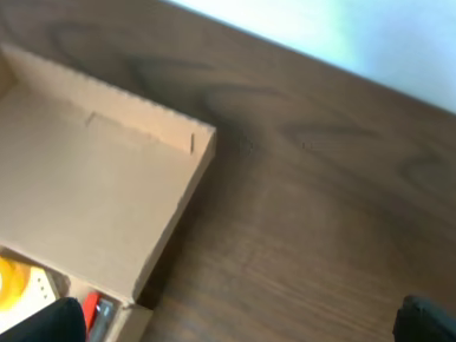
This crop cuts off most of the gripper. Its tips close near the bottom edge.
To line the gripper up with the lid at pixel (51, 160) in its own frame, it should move 15.0 cm to the left and 3.8 cm down.
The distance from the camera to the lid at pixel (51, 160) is 31.0 cm.
